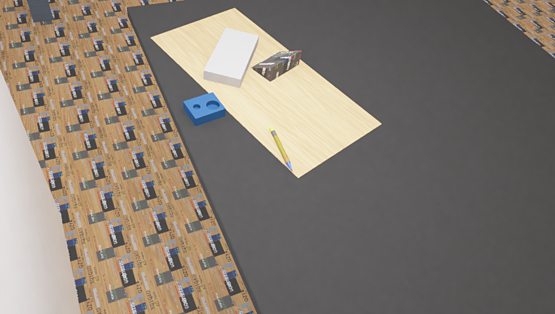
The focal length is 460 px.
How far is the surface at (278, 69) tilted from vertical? About 1°.
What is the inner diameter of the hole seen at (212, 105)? About 1.1 in.
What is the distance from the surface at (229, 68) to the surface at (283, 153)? About 10.1 in.
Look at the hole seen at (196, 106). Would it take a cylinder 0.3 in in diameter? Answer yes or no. Yes.
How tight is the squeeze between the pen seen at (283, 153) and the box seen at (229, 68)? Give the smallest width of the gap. About 5.4 in.
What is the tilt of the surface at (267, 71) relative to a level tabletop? About 90°.
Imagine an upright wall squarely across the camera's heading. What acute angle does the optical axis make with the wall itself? About 41°.
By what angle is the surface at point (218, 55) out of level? About 0°.
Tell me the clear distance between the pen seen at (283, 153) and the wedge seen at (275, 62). About 5.9 in.
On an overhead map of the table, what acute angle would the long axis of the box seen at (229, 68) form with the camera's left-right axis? About 78°.
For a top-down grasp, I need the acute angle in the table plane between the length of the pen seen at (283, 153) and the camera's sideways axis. About 69°.
